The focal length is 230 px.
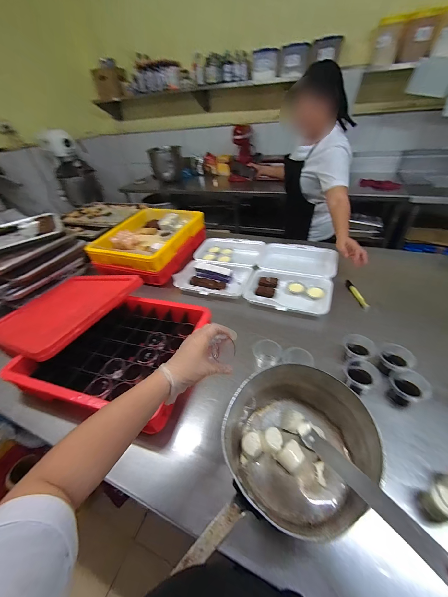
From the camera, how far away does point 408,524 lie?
25.9 cm

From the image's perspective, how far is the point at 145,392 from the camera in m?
0.35

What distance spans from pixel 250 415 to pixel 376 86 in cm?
235.2

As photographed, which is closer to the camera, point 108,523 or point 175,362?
point 175,362

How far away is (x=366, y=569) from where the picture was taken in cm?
35.1

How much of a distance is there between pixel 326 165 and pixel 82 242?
3.812ft

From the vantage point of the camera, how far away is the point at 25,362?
2.000 ft

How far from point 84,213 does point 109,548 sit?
170.5cm

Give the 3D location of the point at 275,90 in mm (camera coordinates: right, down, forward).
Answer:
(447, -1800, 2022)

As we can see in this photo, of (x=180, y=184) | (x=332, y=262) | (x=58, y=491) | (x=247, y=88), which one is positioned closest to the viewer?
(x=58, y=491)

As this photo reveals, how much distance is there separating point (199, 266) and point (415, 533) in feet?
2.87

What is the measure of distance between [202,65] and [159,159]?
2.683 feet

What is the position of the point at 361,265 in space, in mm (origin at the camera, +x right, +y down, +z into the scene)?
(498, -119, 845)

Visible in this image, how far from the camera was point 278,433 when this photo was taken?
18.35 inches

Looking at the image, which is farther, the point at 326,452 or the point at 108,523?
the point at 108,523

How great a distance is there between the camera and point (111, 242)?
104.8 cm

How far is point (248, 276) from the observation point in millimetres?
928

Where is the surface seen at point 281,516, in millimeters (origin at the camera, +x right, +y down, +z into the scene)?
(96, 366, 392)

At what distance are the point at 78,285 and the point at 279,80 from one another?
2.22m

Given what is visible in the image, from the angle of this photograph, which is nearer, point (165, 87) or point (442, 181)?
point (442, 181)

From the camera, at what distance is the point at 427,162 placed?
195.7 centimetres

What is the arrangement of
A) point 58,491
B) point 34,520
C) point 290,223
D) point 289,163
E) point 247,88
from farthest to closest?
1. point 247,88
2. point 290,223
3. point 289,163
4. point 58,491
5. point 34,520

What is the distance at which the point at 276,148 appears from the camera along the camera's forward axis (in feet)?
7.11
